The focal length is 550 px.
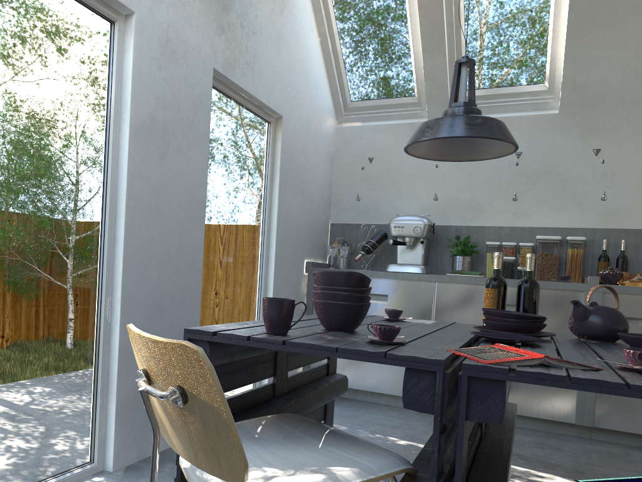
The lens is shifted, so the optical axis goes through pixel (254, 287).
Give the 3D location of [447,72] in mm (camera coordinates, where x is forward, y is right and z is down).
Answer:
(4309, 1543, -1690)

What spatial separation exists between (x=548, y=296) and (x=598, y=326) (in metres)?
1.79

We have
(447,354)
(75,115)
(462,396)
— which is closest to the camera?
(462,396)

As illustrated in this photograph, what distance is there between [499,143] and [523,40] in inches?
97.4

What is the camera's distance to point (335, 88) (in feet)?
15.9

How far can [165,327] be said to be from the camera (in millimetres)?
2866

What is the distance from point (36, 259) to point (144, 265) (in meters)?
0.58

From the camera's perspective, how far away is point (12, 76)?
6.76 feet

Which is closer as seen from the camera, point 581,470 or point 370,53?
point 581,470

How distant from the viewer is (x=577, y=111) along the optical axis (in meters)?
4.17

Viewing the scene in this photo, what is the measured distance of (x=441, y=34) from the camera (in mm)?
4116

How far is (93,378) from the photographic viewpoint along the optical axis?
2543 mm

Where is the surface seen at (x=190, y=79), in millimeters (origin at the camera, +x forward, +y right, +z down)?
(2929, -325, -1112)

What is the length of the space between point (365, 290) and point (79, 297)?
1282 mm

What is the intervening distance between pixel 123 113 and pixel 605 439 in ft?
12.0

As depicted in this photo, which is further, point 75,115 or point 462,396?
point 75,115

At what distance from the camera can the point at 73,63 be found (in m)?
2.32

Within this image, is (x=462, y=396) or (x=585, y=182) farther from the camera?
(x=585, y=182)

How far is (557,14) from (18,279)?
13.2 feet

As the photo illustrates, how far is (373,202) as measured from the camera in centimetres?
488

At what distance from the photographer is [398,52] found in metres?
4.51

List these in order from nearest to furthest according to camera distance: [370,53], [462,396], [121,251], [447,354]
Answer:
1. [462,396]
2. [447,354]
3. [121,251]
4. [370,53]

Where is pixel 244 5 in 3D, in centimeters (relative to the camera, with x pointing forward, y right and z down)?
(340, -3, -175)
